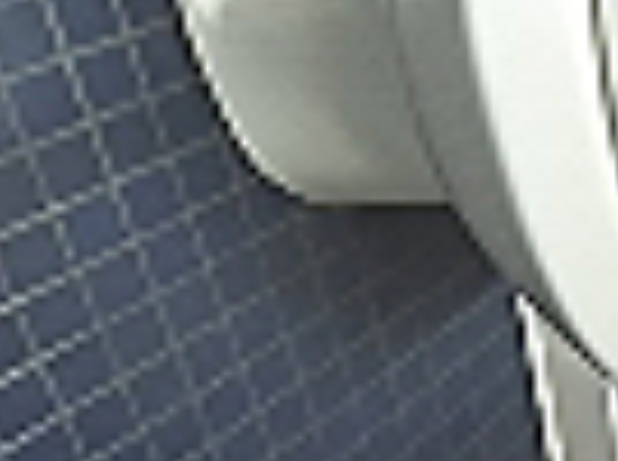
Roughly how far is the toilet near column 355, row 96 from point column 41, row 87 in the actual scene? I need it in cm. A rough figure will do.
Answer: Just about 24 cm.
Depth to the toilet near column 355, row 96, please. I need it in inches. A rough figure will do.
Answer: I'd say 24 in.
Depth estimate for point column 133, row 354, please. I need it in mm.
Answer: About 721 mm.
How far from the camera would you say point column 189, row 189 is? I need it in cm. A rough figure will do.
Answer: About 73 cm.
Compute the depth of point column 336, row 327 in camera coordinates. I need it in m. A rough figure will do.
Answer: 0.85 m.
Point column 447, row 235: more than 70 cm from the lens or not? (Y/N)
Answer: Y
